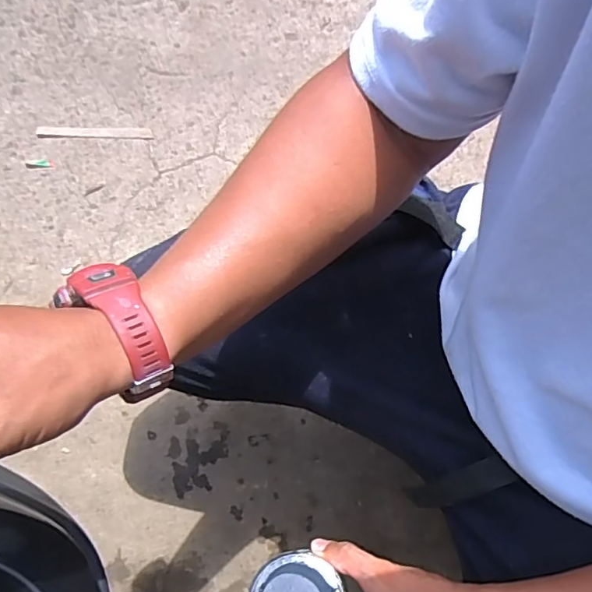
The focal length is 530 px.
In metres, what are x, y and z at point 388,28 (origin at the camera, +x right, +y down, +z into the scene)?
(0.049, -0.140, 0.294)

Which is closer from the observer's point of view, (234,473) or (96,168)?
(234,473)

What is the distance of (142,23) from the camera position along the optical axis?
1022 mm

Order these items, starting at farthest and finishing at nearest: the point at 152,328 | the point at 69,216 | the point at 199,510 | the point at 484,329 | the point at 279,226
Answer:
1. the point at 69,216
2. the point at 199,510
3. the point at 484,329
4. the point at 279,226
5. the point at 152,328

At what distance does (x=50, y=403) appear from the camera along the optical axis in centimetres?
23.8

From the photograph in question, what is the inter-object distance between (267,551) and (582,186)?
631 mm

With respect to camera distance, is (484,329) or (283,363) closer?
(484,329)

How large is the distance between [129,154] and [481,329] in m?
0.758

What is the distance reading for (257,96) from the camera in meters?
0.986

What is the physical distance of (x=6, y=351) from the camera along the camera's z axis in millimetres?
233

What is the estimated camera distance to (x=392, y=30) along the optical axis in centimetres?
28.9

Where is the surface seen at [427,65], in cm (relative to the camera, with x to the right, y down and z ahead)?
(6.6, -11.5, 27.8)

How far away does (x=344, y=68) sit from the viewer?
1.076ft

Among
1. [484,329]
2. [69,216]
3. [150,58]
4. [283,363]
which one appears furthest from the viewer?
[150,58]

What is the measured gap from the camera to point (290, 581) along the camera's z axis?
1.316ft

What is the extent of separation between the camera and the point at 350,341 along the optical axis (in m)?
0.468

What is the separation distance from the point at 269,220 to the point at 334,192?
1.64 inches

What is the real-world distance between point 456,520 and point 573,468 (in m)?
0.124

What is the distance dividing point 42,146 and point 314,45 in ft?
1.719

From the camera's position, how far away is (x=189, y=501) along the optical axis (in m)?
0.730

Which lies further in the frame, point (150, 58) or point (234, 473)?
point (150, 58)

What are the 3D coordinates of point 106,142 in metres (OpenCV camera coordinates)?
(-0.328, -0.262, 0.939)

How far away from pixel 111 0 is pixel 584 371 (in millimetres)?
1075
